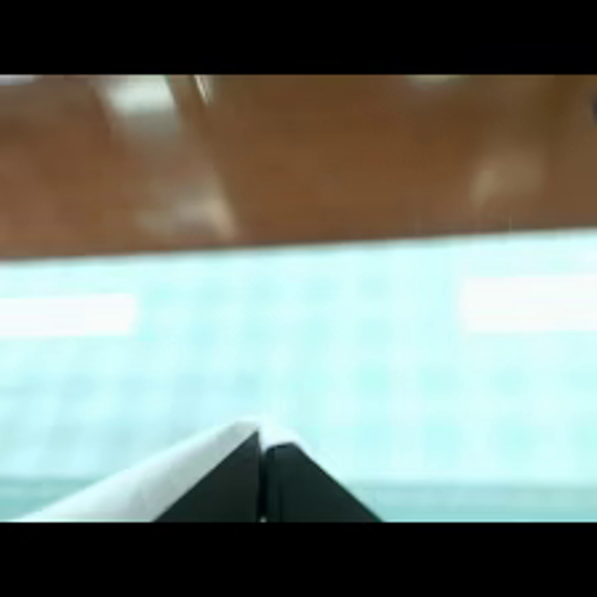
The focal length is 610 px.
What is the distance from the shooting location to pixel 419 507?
0.64 m

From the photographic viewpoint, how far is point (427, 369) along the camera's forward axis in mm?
732

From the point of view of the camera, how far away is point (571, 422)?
0.66 meters

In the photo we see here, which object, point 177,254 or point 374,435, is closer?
point 374,435

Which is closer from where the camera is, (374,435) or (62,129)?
(374,435)

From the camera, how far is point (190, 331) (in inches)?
32.32

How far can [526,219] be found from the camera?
0.82m

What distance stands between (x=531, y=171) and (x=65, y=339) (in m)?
0.67

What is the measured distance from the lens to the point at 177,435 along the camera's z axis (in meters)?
0.74

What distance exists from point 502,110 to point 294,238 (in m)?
0.33

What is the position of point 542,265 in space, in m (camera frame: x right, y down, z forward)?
(0.363, -0.086, 0.784)

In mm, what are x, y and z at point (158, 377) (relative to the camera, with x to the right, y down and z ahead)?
(-129, 58, 790)

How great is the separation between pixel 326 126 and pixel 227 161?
150 millimetres

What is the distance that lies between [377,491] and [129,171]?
59.5 cm

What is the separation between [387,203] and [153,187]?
0.35 metres

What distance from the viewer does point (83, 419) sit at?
77.3 cm

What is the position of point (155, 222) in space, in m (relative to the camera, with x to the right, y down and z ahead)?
(-0.156, -0.167, 0.930)

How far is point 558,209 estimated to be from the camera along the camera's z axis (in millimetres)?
810

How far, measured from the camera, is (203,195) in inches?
35.87

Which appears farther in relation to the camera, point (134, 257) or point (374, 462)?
point (134, 257)

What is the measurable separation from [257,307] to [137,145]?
32.8 cm
